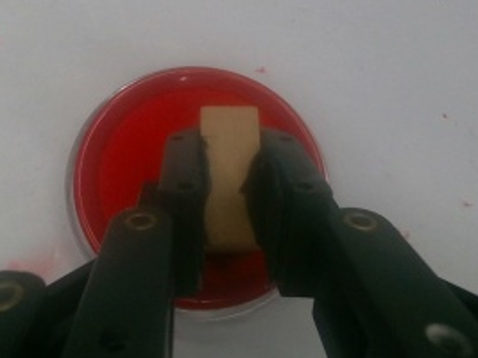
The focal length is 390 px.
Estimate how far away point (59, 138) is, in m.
0.13
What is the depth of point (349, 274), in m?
0.06
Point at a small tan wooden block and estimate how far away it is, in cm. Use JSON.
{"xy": [230, 124], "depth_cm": 10.0}
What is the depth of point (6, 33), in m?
0.15
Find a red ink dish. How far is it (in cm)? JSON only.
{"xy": [151, 110], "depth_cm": 12.5}
